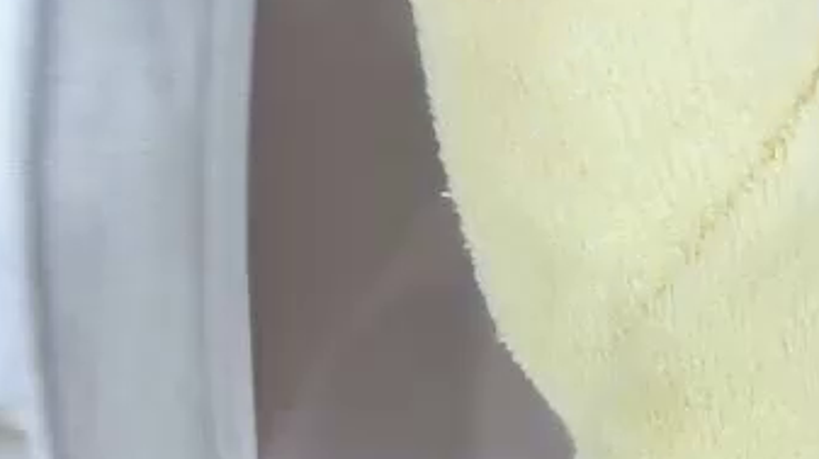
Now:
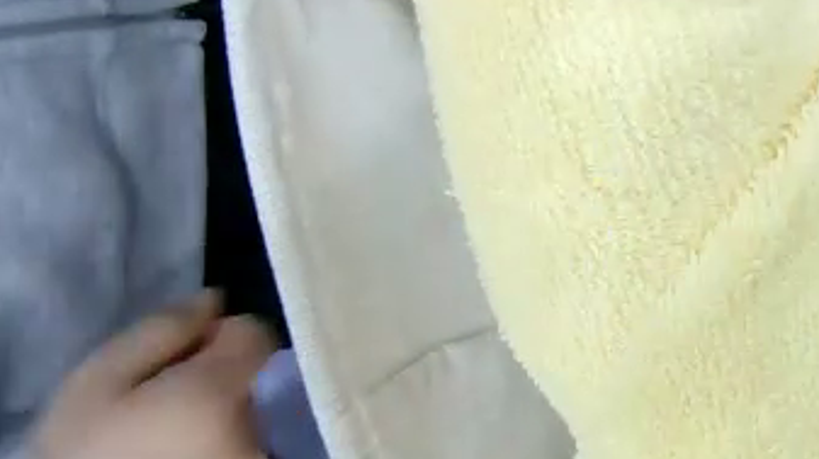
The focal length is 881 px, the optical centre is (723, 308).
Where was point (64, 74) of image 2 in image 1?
out of view
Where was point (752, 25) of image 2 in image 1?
moved
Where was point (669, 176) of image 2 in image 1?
moved
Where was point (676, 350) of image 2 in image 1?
moved
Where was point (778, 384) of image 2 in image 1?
moved
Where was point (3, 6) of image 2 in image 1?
out of view
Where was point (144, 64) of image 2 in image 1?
out of view
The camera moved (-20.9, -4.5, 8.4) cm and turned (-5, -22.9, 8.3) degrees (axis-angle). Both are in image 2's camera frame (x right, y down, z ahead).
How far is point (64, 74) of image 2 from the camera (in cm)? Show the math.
Match in image 1: out of view, so can't triangulate
Depth by eye ≈ 26.8 cm
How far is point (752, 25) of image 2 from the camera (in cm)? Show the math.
Match in image 1: it moved, so can't triangulate
Depth by eye ≈ 9.7 cm
